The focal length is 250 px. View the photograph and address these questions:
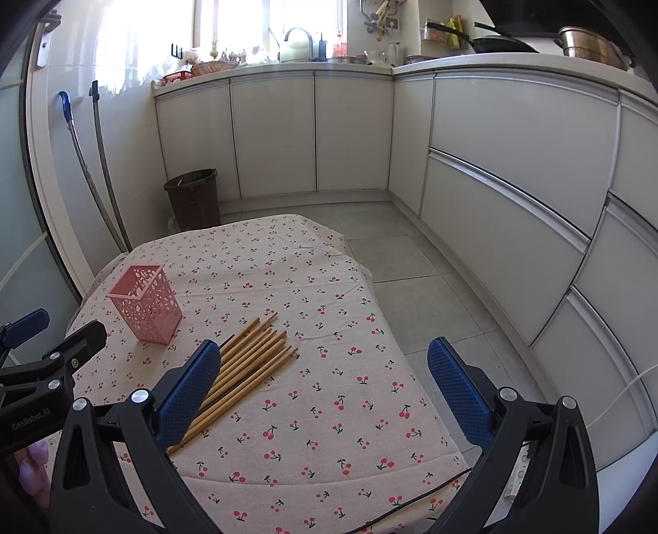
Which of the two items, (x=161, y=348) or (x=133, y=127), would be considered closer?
(x=161, y=348)

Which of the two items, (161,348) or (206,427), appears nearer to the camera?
(206,427)

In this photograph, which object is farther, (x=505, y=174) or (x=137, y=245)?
(x=137, y=245)

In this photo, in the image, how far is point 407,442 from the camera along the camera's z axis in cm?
21.7

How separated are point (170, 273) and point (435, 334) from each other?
68.6 cm

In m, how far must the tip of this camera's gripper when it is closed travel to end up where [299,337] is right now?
0.223

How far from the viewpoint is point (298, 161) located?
3.923 ft

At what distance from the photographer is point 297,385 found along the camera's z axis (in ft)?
0.926

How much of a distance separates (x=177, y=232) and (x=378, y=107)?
1149mm

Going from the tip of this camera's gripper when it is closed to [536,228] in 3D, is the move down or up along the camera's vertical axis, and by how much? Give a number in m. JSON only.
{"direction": "up", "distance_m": 0.141}

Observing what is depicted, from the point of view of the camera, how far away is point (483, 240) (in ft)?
2.192

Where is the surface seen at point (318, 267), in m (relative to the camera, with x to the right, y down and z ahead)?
(-0.012, -0.008, 0.475)

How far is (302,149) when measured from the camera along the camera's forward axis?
115.9cm

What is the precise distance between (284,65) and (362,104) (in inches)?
16.93

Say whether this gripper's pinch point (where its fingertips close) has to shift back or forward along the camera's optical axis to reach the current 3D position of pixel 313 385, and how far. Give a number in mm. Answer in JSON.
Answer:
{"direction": "forward", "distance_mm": 154}

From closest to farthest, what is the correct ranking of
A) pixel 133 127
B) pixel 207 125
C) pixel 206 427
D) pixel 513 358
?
pixel 206 427
pixel 513 358
pixel 133 127
pixel 207 125

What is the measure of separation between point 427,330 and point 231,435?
598 millimetres

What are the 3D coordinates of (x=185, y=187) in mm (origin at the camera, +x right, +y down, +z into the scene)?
(-574, -350, 895)

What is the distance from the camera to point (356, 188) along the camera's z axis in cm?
133.7

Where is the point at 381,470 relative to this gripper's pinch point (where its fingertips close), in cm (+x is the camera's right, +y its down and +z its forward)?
(5.6, 16.6, 6.5)

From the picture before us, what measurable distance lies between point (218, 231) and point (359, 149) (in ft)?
3.039

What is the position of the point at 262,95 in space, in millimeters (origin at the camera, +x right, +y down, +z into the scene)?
(-292, -831, 954)

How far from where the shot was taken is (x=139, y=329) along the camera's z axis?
0.300m

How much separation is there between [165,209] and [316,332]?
3.852 ft

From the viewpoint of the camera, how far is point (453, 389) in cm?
8.2

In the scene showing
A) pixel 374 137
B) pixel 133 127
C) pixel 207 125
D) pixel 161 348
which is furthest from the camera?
pixel 374 137

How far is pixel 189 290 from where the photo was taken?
42.0cm
